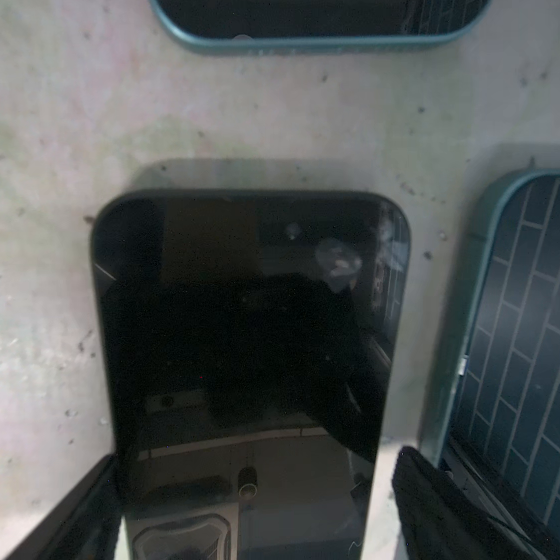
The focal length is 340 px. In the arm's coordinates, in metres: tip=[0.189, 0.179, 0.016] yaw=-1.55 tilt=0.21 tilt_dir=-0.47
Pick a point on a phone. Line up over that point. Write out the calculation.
Phone: pixel (255, 7)
Going straight down, the gripper lands at: (252, 467)
Offset right in the image ~ 0.001 m
Offset up in the image ~ 0.103 m
Image right, in the arm's axes = (cos(yaw), sin(yaw)) = (cos(-1.55), sin(-1.55)) = (0.021, -1.000)
Image up, in the arm's axes = (-sin(yaw), cos(yaw)) = (1.000, 0.021)
Move = offset right * image right + offset up * image up = 0.001 * (0.021, -1.000) + 0.103 * (1.000, 0.021) = (0.103, 0.001) m
New position = tip + move = (0.189, 0.179) + (0.103, 0.001) = (0.292, 0.180) m
Distance to move = sqrt(0.103**2 + 0.001**2) = 0.103 m
Lined up before moving (within 0.02 m)? 0.103 >= 0.02, so no
